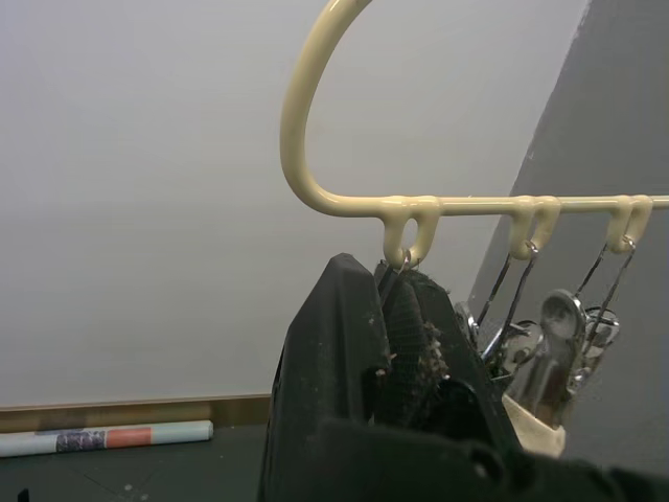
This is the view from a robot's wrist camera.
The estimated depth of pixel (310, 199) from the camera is 3.6 inches.
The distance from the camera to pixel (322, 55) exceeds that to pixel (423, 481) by 1.1 inches.
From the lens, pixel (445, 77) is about 26.7 inches away.
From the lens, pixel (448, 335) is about 2.8 inches away.
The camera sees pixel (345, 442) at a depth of 2.0 inches.
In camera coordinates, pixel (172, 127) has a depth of 23.4 inches.
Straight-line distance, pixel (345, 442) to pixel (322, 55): 2.6 inches.
